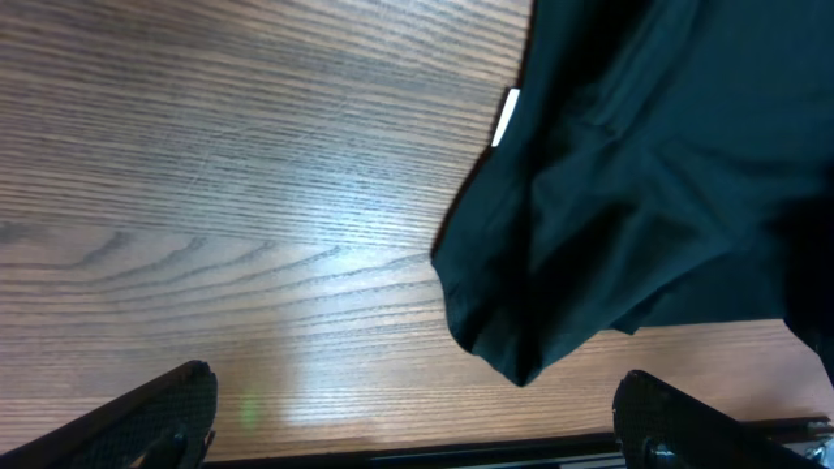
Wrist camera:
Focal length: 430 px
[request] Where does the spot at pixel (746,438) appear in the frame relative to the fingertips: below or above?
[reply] below
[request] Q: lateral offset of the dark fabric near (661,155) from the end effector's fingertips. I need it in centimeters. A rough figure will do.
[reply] 12 cm to the right
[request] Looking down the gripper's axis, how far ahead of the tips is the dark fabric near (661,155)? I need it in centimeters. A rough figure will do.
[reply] approx. 14 cm
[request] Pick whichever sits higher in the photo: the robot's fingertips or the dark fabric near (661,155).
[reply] the dark fabric near (661,155)
